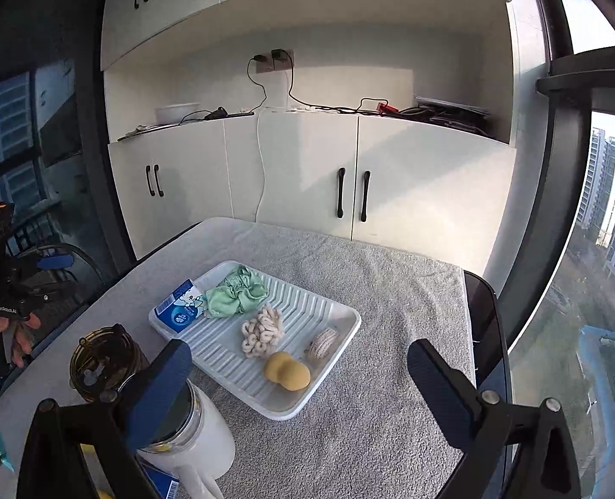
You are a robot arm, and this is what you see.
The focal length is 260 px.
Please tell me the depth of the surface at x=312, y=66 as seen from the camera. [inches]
Depth: 33.6 inches.
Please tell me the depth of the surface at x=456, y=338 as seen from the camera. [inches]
Depth: 13.5 inches.
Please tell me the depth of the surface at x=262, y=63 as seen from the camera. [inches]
Depth: 35.6 inches.
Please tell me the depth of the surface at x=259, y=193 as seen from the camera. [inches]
Depth: 29.2 inches.
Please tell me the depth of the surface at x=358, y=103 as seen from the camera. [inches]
Depth: 34.3 inches.
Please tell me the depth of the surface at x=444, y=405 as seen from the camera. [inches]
Depth: 2.7 inches.
